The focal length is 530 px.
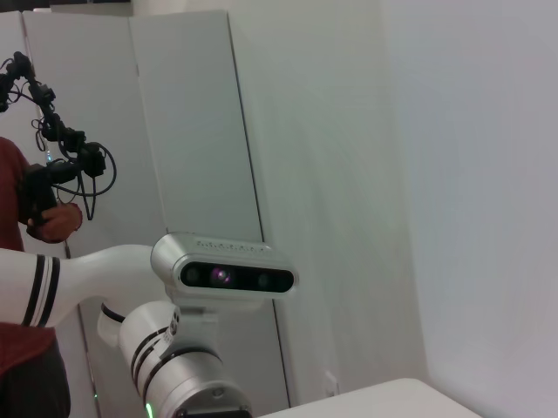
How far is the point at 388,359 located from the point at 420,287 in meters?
0.500

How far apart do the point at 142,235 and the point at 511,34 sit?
149.1 centimetres

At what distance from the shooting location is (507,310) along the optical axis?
62.2cm

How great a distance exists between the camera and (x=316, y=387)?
1728mm

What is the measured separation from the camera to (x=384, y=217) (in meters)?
1.162

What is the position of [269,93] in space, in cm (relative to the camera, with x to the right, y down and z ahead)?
(-4.6, -36.8, 165.0)

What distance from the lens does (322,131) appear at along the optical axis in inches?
54.09

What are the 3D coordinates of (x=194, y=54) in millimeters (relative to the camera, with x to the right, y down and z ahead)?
(-314, -549, 1855)

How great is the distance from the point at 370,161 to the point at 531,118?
2.092 feet

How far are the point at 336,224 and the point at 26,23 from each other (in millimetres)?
1212

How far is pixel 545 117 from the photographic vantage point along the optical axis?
1.725ft

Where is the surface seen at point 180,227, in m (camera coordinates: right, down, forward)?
(-0.369, 0.059, 1.863)

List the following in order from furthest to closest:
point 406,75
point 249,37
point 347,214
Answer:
1. point 249,37
2. point 347,214
3. point 406,75

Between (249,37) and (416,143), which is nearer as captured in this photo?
(416,143)

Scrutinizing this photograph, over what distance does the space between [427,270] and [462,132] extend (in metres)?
0.222

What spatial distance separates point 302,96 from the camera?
144.0 centimetres

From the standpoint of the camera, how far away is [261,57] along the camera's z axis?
1.659 metres

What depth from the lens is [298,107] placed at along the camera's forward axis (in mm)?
1482

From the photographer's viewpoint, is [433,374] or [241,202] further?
[241,202]

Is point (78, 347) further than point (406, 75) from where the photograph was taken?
Yes

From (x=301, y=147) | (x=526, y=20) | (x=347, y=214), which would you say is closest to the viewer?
(x=526, y=20)

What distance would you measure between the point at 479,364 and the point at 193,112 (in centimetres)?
140.9

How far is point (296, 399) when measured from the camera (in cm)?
194.9
